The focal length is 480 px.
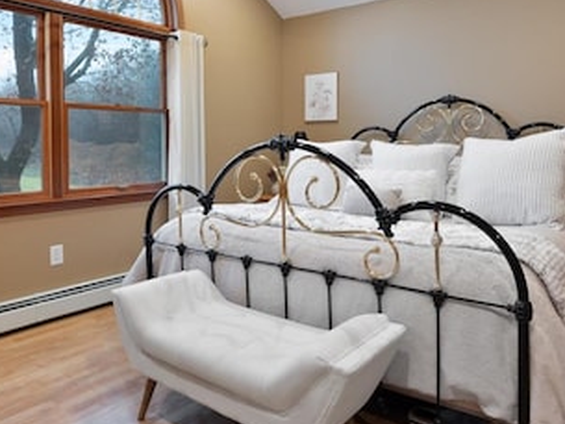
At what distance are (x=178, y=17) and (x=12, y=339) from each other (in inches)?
94.3

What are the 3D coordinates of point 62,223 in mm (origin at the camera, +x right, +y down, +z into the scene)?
(-1421, 51, 3225)

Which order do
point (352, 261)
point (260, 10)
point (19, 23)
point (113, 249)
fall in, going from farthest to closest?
point (260, 10) → point (113, 249) → point (19, 23) → point (352, 261)

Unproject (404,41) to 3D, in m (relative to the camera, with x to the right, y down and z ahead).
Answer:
(1.00, -1.39, 3.75)

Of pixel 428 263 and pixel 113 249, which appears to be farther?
pixel 113 249

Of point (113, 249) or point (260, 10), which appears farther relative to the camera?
point (260, 10)

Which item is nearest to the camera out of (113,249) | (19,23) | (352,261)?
(352,261)

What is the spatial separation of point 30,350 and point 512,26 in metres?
3.64

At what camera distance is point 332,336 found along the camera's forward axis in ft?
5.18

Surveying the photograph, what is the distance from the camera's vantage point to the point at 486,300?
5.06ft

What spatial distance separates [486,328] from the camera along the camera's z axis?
155 centimetres

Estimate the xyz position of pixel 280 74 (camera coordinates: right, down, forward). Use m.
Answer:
(-0.01, -1.34, 4.56)

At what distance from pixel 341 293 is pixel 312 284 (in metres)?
0.14

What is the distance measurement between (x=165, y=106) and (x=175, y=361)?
2.44 m

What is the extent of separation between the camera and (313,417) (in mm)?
1467

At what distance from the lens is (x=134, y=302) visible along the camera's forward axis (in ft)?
6.29

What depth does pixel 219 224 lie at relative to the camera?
2363 millimetres

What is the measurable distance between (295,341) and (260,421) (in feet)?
0.93

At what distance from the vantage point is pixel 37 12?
2.93m

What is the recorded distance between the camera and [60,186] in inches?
125

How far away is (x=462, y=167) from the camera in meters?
2.72

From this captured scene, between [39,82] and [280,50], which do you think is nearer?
[39,82]

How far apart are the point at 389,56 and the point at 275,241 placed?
2.43 metres
